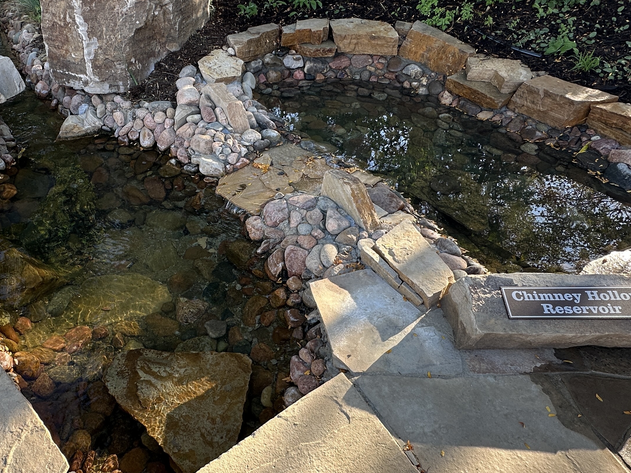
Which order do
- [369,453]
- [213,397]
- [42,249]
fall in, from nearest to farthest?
[369,453] → [213,397] → [42,249]

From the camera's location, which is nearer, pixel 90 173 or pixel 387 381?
pixel 387 381

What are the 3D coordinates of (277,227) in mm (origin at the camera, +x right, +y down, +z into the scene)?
(-297, -60, 3379)

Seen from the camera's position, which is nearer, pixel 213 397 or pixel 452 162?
pixel 213 397

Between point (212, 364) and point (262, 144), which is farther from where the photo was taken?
point (262, 144)

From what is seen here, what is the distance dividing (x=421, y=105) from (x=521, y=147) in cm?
103

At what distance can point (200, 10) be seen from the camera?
4.87m

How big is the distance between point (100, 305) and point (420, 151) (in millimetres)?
2956

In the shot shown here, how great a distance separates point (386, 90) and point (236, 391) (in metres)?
3.77

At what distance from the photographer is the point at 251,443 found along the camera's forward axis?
190 cm

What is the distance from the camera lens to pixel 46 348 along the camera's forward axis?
2.49 metres

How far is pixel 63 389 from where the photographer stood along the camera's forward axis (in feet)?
7.60

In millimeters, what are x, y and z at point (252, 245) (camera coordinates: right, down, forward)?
(-466, 68, 3329)

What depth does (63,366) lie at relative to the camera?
2.42 m

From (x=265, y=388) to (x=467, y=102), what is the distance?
3.62 meters

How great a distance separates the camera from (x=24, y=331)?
2.56m

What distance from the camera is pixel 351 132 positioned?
4.55 m

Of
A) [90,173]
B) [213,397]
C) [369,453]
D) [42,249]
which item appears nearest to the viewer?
[369,453]

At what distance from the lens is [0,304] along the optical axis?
105 inches

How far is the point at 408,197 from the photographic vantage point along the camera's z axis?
3.85 metres

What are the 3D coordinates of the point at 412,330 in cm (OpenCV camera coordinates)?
(45, 46, 245)

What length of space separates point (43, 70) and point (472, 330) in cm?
488

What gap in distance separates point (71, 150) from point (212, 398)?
2819 mm
